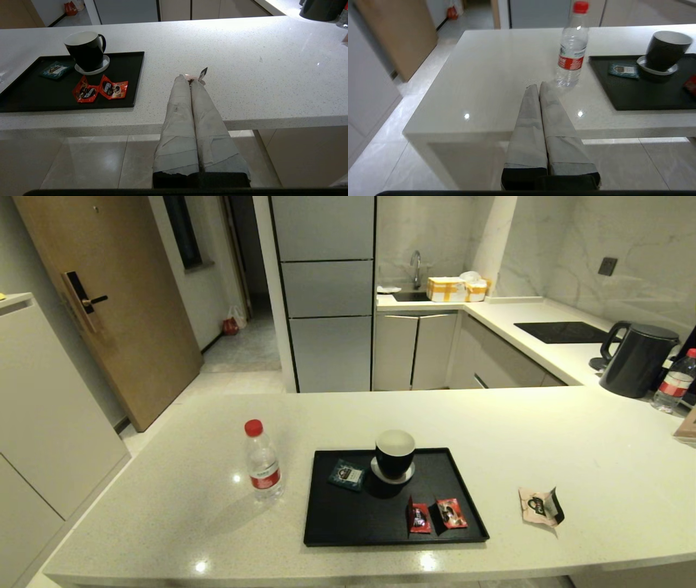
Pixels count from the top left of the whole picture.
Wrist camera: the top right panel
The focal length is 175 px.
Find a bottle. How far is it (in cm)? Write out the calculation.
Position in the image: (572, 52)
Edges: (560, 43), (585, 48)
Size in the image = √((585 - 560)² + (48 - 43)²) = 25 px
Physical size ≈ 6.1 cm
Depth = focal length · physical size / size in the image = 175 · 6.1 / 25 = 42.7 cm
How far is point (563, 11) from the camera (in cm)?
184.3
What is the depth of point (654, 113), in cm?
41.4
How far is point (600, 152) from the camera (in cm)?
126.4
